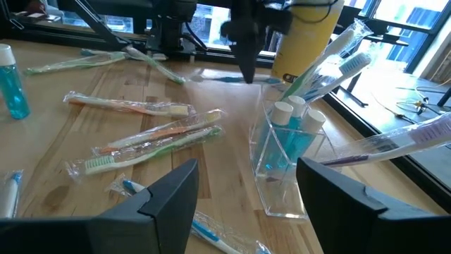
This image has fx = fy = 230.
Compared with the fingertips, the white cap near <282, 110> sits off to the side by 4.2 cm right.
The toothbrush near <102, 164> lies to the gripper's left.
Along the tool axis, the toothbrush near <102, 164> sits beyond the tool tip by 12.3 cm.
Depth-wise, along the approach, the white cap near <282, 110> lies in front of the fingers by 12.2 cm.
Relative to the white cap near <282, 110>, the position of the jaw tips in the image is lower.
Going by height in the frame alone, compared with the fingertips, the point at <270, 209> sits lower.
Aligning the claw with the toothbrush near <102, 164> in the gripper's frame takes 15.2 cm left and 7.2 cm down.
